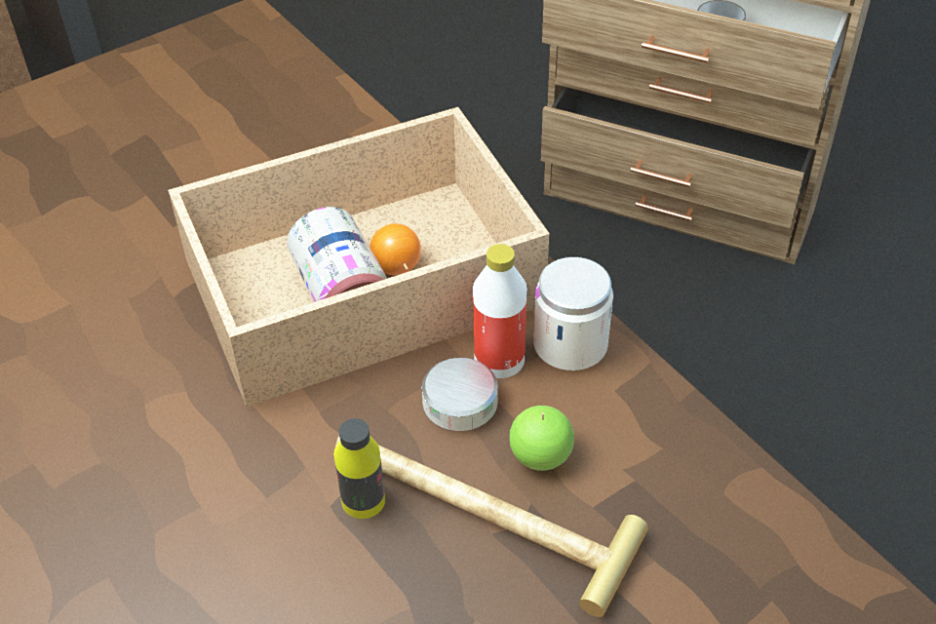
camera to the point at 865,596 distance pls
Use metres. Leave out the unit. 1.19
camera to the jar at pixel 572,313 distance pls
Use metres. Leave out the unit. 1.32
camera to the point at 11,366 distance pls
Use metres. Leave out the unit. 1.41
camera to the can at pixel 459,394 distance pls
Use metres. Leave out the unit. 1.33
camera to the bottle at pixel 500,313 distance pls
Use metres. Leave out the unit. 1.31
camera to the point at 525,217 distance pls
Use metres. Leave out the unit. 1.41
